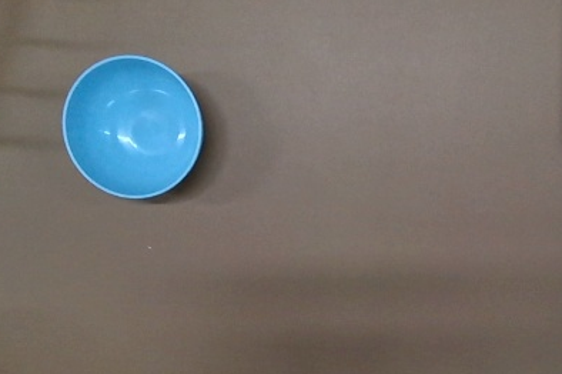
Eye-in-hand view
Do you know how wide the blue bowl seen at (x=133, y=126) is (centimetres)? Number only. 13.0
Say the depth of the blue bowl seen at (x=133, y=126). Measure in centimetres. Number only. 56.0
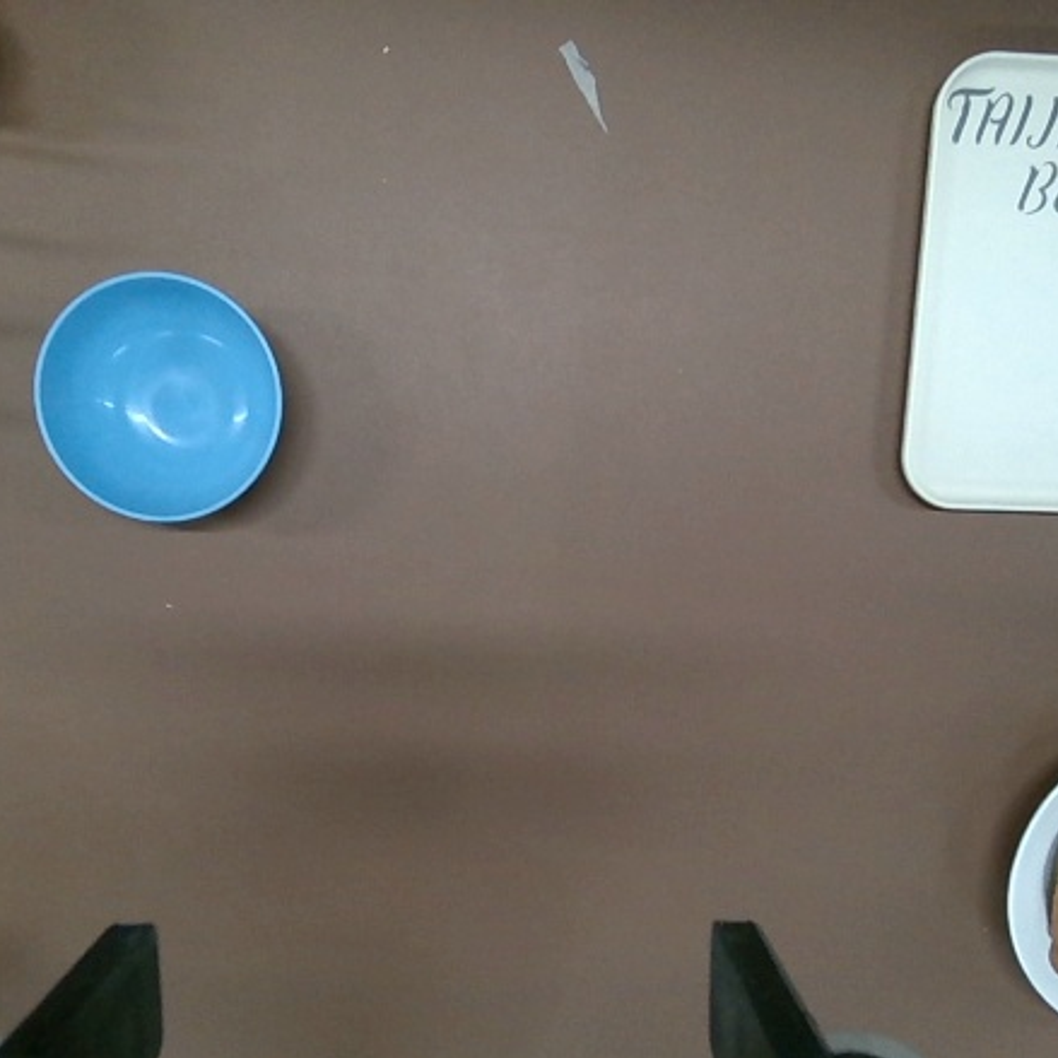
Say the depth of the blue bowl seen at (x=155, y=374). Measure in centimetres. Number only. 54.0
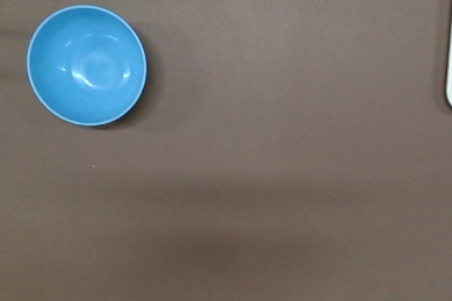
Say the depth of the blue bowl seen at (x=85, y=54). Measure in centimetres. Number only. 54.0
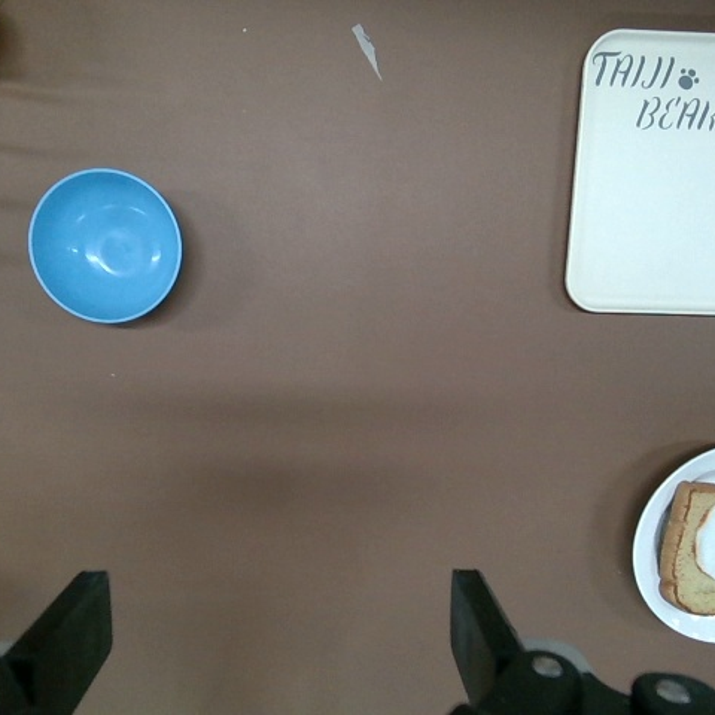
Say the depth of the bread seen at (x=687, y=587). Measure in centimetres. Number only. 58.8
